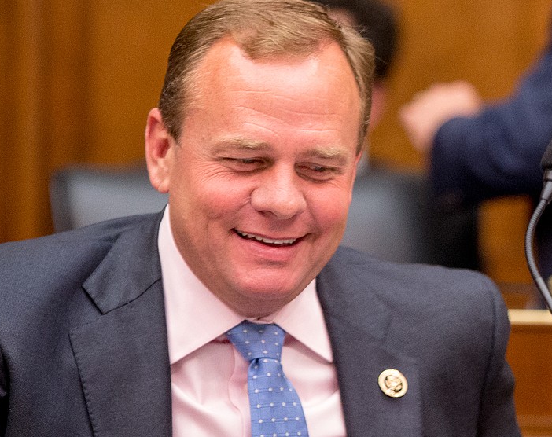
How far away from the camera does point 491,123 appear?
535 centimetres

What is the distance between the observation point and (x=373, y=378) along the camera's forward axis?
347 cm

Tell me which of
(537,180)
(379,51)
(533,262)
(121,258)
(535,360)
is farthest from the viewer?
(379,51)

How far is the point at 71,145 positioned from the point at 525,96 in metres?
2.92

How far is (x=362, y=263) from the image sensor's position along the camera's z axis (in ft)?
12.9

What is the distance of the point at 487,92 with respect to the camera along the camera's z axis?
783 cm

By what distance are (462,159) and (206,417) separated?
7.52 ft

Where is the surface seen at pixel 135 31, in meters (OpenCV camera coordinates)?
(-0.52, -0.70, 7.66)

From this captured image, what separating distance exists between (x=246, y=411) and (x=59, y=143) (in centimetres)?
451

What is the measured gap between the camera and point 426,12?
7.78m

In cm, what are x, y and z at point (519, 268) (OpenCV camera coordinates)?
(93, 19, 786)

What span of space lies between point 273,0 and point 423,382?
2.33ft

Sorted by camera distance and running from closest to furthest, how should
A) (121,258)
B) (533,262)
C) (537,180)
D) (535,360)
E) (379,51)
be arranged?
(533,262) < (121,258) < (535,360) < (537,180) < (379,51)

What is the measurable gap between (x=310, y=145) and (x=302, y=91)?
84 mm

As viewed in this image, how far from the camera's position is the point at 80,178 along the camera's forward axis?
16.5ft

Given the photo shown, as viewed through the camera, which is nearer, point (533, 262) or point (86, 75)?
point (533, 262)

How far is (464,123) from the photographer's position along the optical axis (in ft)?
18.1

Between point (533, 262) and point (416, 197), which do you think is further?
point (416, 197)

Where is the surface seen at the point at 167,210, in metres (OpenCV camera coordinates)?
(-0.19, -0.01, 3.61)

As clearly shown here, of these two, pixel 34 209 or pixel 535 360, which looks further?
pixel 34 209

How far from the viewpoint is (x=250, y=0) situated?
11.0 feet

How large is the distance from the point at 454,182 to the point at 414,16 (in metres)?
2.39

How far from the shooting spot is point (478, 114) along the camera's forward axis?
5.52 meters
